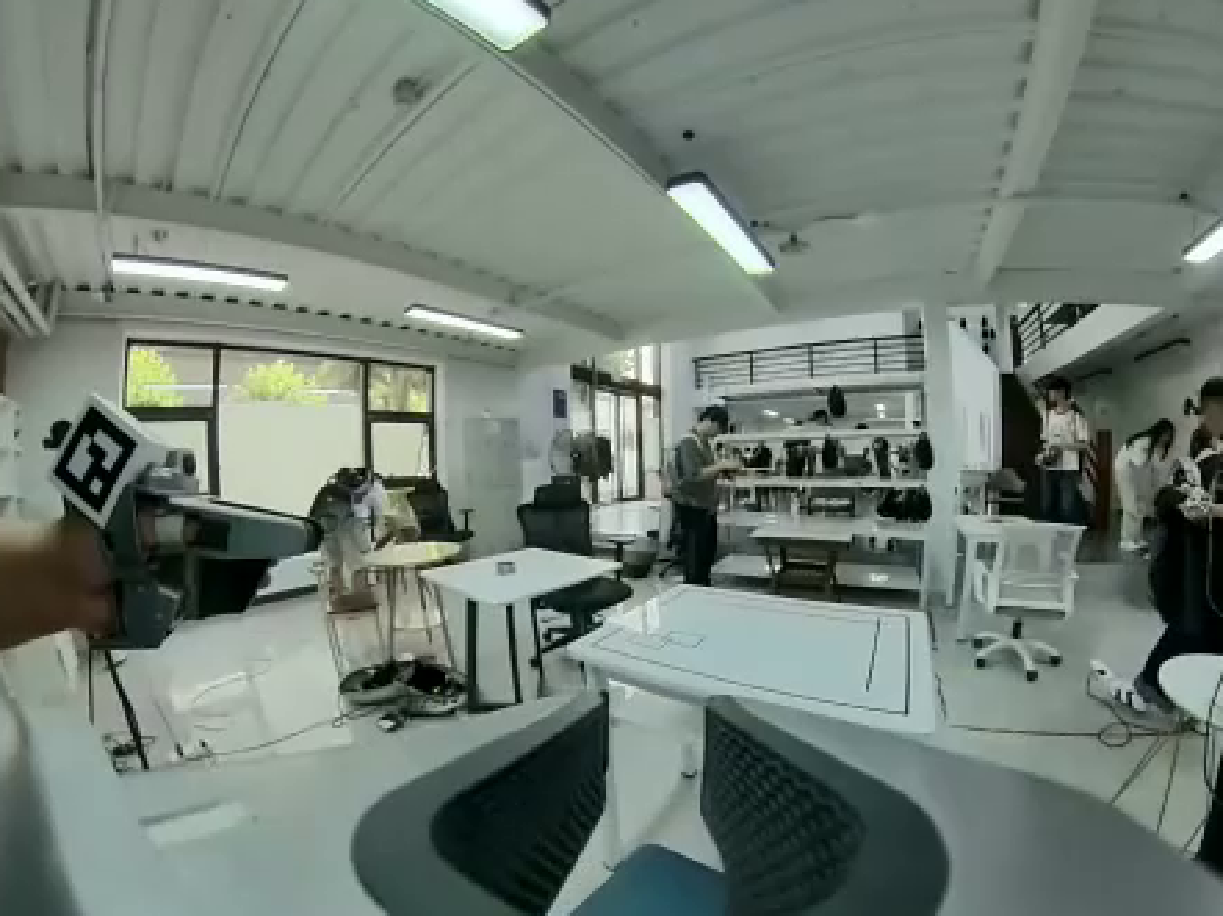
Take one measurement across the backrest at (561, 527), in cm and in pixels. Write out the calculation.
Physical size: about 43.5 cm
Edge pixels: (522, 531), (588, 526)
Size in pixels = sqrt((588 - 522)^2 + (531 - 526)^2) = 66 px
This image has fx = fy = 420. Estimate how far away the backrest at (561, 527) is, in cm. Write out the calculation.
Depth = focal length * physical size / size in pixels = 420 * 43.5 / 66 = 276.8 cm
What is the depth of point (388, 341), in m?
4.08
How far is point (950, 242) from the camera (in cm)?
244.5
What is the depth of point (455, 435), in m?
4.88
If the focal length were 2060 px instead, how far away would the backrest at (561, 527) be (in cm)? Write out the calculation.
Depth = focal length * physical size / size in pixels = 2060 * 43.5 / 66 = 1357.7 cm
